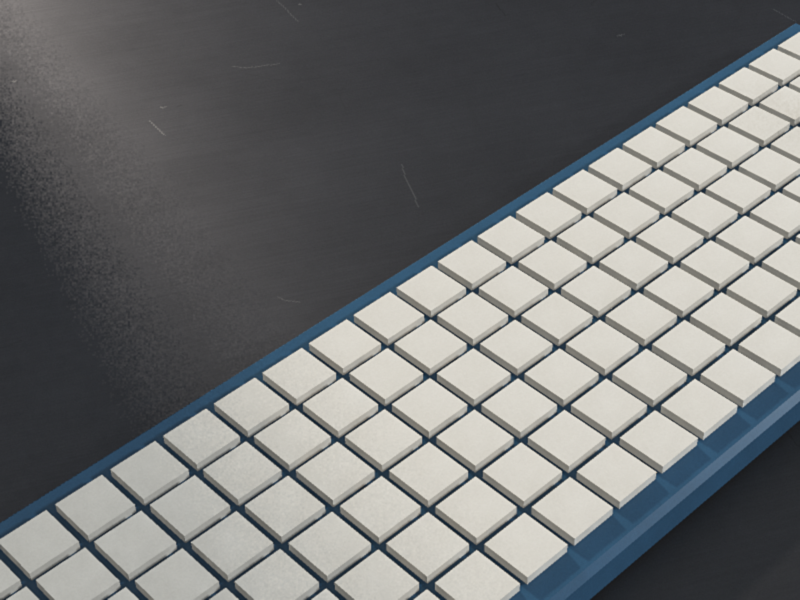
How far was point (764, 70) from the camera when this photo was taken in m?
0.591

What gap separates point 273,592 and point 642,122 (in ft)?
0.831

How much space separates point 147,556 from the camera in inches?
16.32

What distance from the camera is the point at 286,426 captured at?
451 mm

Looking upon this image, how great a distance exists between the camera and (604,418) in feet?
1.478

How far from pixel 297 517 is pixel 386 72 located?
0.838 feet

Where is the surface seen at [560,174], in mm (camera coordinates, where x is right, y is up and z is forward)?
(58, 45, 547)

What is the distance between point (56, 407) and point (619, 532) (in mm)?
183

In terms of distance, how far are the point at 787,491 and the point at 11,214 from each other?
293 millimetres

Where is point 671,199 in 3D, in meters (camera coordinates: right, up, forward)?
(0.095, 0.035, 0.530)

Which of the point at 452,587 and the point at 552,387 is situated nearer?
the point at 452,587

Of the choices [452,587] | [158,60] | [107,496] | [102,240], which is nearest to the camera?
[452,587]

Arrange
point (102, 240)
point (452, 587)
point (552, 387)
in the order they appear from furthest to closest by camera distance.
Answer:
point (102, 240), point (552, 387), point (452, 587)

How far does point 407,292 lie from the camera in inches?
19.50

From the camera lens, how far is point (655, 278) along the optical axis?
0.503m

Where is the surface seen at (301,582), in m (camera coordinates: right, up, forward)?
(-0.026, -0.076, 0.407)

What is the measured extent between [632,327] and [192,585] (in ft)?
0.536

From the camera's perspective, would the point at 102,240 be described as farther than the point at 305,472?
Yes

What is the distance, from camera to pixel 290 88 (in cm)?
61.8

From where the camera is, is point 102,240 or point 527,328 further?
point 102,240

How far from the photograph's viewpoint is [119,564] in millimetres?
413

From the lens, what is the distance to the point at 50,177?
0.576 metres

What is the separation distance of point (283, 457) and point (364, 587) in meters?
0.053
